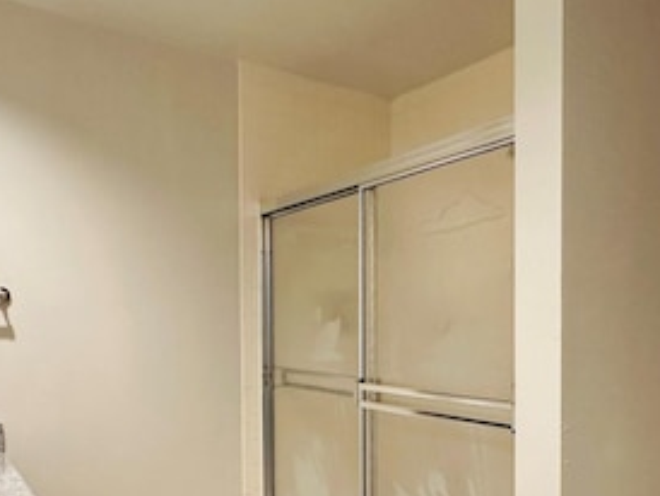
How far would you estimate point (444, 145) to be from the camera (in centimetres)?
177

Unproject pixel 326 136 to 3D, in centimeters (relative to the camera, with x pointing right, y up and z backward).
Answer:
(-1, 47, -288)

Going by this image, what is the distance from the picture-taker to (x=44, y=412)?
210cm

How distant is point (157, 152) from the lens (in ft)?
7.99

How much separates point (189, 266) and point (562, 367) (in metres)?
1.60

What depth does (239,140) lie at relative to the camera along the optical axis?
263 cm

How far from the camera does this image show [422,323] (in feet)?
6.78

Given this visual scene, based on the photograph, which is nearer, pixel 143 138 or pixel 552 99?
pixel 552 99

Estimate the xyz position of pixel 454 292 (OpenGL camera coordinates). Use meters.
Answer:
(0.41, -0.16, -1.99)

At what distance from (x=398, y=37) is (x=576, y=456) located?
1719 mm

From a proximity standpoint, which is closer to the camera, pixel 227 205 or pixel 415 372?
pixel 415 372

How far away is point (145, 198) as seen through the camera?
2386 millimetres

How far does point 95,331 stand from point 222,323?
49cm

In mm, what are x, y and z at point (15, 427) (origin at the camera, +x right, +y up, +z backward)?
(-1048, -616, -2046)

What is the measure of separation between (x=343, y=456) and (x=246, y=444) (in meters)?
0.44

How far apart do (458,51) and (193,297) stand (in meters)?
1.41

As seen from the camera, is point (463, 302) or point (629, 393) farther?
point (463, 302)

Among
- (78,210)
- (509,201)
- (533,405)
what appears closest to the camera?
(533,405)

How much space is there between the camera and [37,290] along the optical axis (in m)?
2.14

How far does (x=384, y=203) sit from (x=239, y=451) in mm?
1174

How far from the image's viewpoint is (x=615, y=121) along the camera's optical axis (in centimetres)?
139

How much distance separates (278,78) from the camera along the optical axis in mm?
2753

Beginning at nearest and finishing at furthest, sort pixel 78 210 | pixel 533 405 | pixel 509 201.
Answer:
1. pixel 533 405
2. pixel 509 201
3. pixel 78 210
